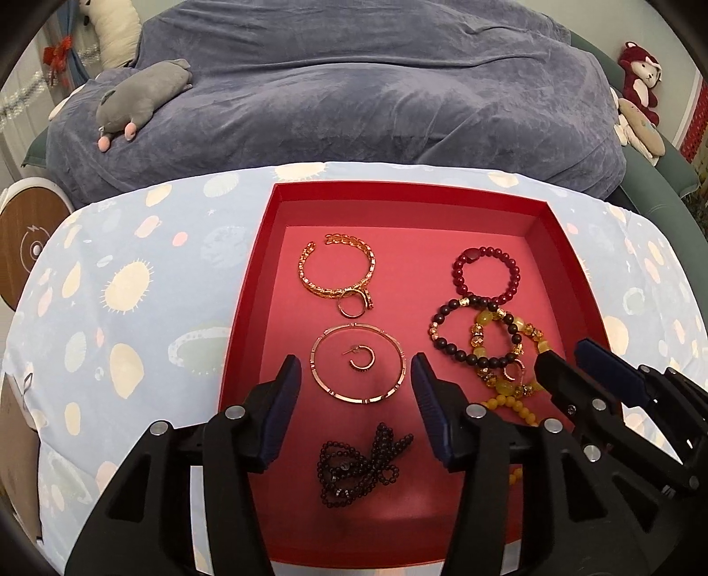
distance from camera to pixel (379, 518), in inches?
4.6in
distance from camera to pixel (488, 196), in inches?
7.9in
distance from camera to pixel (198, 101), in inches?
23.1in
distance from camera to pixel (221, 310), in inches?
7.5in
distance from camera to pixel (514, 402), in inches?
5.9in
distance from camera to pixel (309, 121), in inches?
22.8in
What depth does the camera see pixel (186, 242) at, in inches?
9.0in
